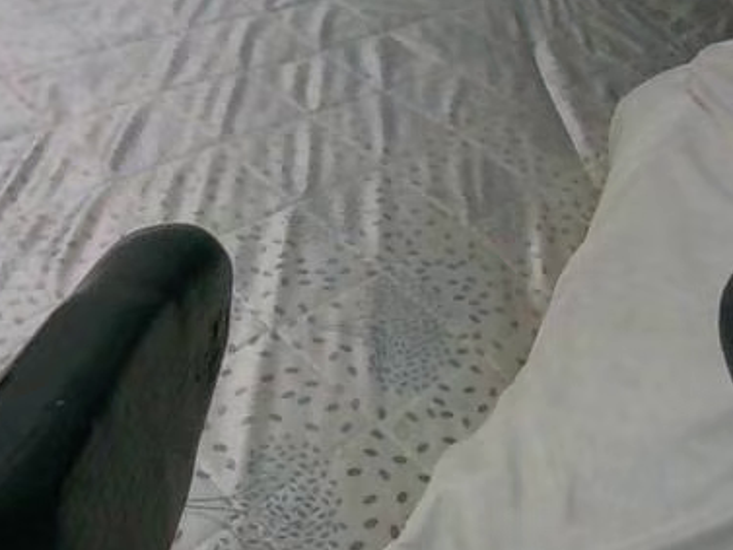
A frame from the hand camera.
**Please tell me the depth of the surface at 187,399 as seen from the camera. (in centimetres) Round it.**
That's 9 centimetres.

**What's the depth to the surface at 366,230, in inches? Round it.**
It's roughly 25 inches from the lens.

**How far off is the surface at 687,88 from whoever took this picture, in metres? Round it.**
Looks like 0.63 metres.

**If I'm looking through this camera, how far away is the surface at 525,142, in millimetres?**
Maybe 758 millimetres.

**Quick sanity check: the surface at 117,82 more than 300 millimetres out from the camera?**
Yes

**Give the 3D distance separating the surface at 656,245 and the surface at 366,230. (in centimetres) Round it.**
Approximately 25 centimetres.

